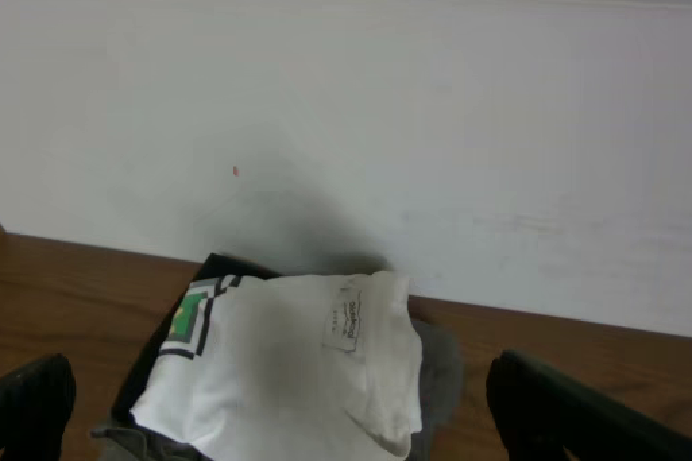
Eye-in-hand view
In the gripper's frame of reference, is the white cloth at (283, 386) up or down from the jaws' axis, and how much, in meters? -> 0.20 meters down.
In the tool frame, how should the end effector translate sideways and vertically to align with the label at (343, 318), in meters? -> 0.05 meters to the right; 0.17 meters down.
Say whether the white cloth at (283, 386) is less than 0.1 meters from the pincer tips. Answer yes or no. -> No.
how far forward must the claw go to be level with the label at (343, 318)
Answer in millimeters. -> Approximately 233 millimeters.
